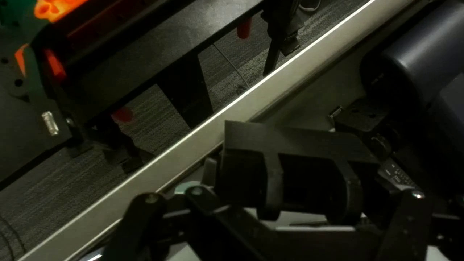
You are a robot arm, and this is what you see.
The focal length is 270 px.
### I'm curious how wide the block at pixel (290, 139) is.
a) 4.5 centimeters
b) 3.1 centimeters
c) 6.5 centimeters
a) 4.5 centimeters

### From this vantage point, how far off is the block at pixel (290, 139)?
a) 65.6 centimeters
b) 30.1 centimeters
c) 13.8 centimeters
c) 13.8 centimeters

